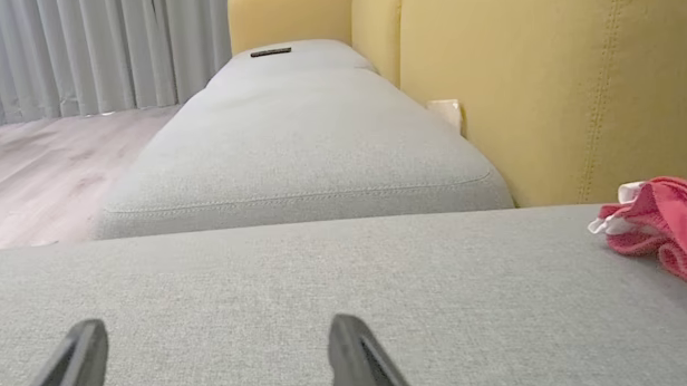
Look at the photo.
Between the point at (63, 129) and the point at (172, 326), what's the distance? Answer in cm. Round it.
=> around 351 cm
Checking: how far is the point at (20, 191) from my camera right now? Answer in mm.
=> around 2041 mm
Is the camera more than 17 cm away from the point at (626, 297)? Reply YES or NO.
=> YES
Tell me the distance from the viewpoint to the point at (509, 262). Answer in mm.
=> around 400 mm
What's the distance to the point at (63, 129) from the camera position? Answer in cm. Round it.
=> around 335 cm
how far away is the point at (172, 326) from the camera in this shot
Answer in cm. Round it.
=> around 31 cm
